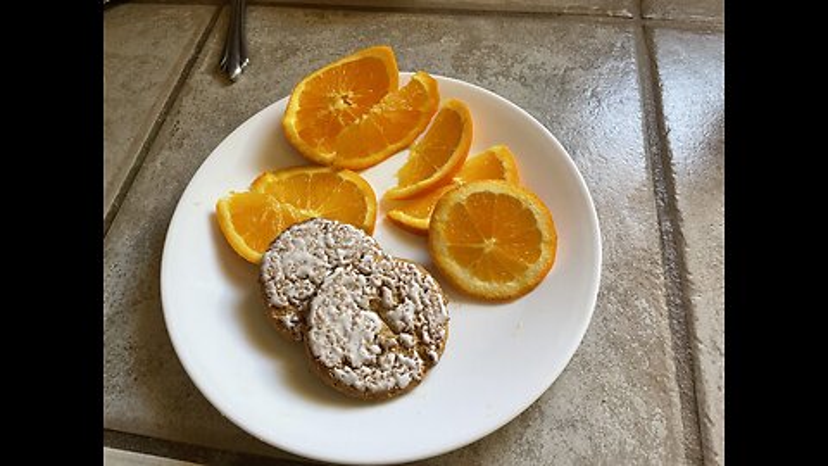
Looking at the round rice cake @ (376,328), how wide is it? Give it in m. No need to be exact. 0.07 metres.
Tell me the distance from the camera to the round rice cake @ (376,328). Give it in m. No need to be exact. 0.54 metres.
